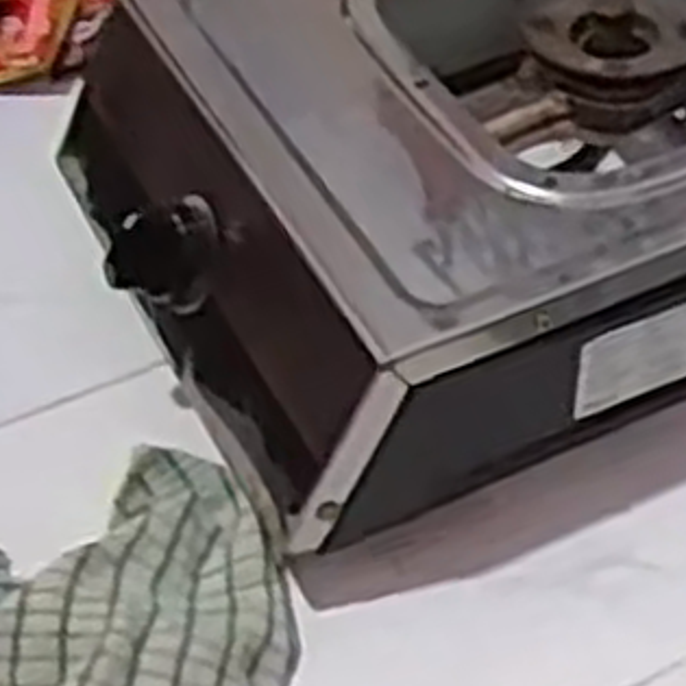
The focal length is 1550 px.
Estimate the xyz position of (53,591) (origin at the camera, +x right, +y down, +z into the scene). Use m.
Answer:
(-0.106, 0.091, 0.581)

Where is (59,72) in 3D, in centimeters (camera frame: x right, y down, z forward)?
(-15.8, -15.1, 87.7)

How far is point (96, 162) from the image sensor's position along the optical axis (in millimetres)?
772

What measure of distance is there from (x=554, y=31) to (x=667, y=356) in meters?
0.171

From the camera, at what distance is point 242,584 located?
2.035ft

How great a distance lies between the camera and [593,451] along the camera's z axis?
0.642 m

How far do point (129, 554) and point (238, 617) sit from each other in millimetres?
49

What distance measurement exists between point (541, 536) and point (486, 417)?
2.45 inches

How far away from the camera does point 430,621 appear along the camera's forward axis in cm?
61.6

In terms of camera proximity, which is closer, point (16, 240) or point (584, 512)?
point (584, 512)

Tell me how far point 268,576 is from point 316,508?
0.154 feet

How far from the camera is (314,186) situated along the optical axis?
2.148 ft

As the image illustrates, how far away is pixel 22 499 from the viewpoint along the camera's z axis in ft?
2.469

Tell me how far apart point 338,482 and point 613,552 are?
0.124 metres

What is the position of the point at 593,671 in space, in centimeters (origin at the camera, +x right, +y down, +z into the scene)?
(9.6, 12.6, 59.1)

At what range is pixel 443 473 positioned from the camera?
2.044ft

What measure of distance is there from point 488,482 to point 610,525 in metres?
0.054

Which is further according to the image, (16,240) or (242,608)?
(16,240)

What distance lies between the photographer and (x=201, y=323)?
26.19 inches

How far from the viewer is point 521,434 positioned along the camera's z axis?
2.051ft
